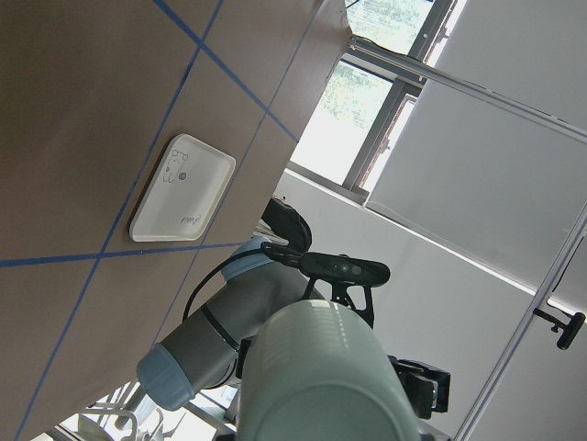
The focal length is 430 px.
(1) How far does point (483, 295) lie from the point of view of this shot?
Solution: approximately 248.2 centimeters
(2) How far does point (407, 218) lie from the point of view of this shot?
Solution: approximately 261.5 centimeters
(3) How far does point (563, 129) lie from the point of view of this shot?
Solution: approximately 132.5 centimeters
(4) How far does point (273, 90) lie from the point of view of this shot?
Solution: approximately 106.8 centimeters
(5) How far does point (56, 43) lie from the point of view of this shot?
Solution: approximately 46.9 centimeters
